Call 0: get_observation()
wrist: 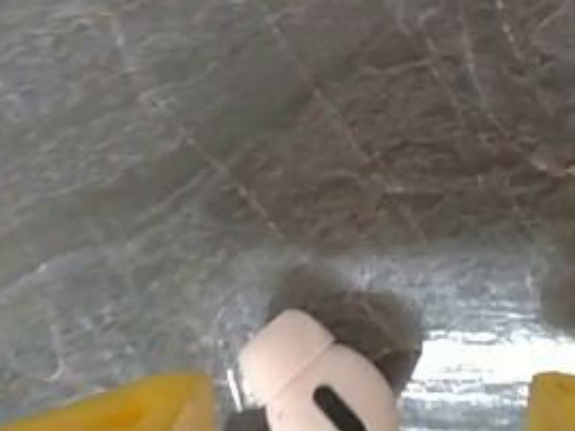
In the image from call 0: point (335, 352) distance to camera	11.0 cm
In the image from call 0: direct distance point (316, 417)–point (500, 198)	3.5 cm
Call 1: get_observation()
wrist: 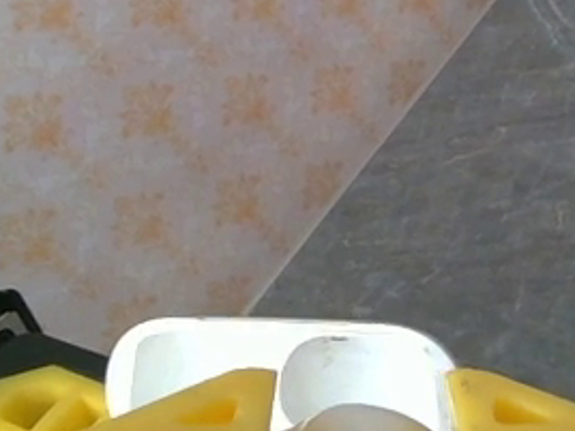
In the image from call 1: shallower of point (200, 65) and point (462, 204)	point (462, 204)
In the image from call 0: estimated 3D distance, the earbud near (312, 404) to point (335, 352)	0.7 cm
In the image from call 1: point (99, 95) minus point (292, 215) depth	-12.0 cm
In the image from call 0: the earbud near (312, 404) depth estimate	10.7 cm
